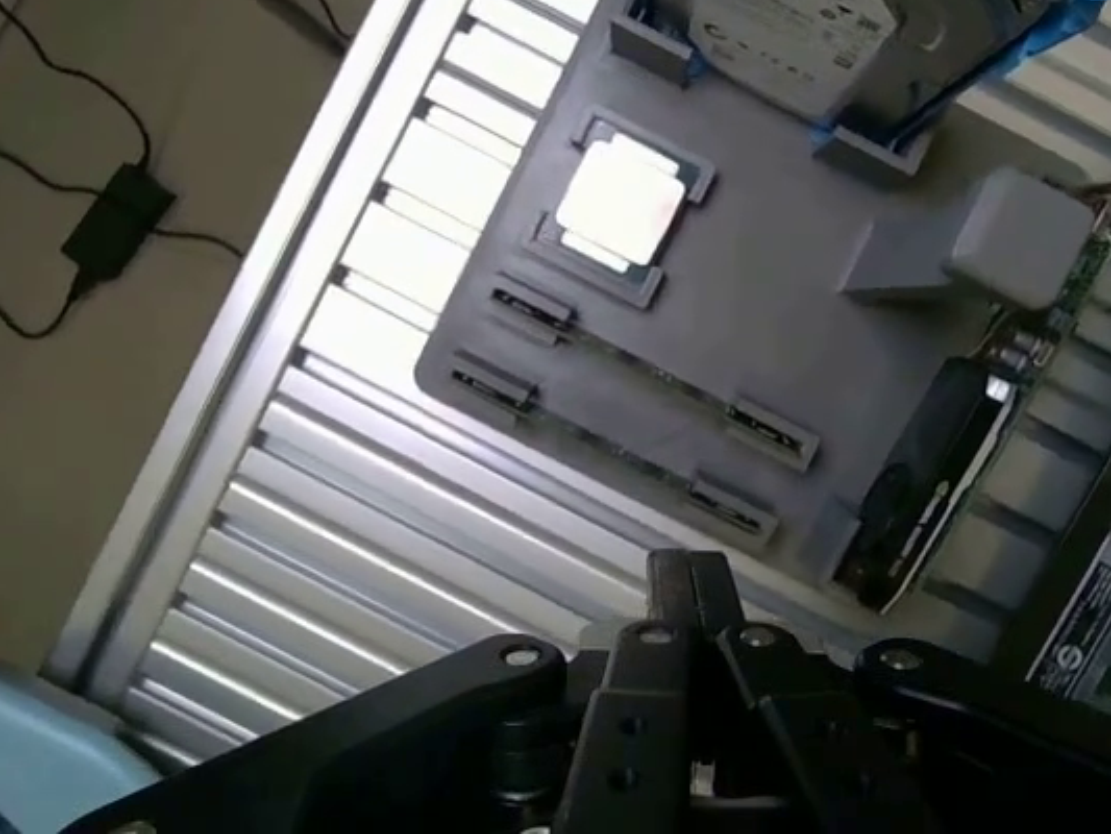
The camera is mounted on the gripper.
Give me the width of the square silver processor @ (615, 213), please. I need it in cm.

4.3 cm

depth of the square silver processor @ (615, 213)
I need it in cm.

32.5 cm

